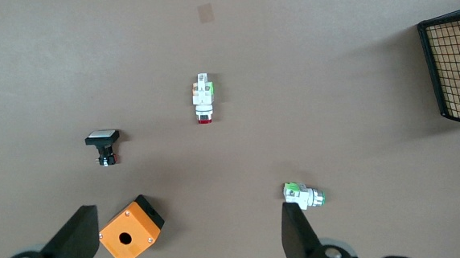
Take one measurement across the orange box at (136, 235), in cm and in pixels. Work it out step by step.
Actual size ~ 7.6 cm
Opposite edges: (117, 213), (147, 248)
Apparent size = sqrt((147 - 117)**2 + (248 - 213)**2) = 46 px
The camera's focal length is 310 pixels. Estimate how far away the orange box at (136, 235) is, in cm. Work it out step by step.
Distance = focal length * actual size / apparent size = 310 * 7.6 / 46 = 51.2 cm
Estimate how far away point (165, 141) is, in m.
0.557
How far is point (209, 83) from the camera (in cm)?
51.0
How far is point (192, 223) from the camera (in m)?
0.569
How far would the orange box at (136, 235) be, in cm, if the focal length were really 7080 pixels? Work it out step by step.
Distance = focal length * actual size / apparent size = 7080 * 7.6 / 46 = 1169.7 cm
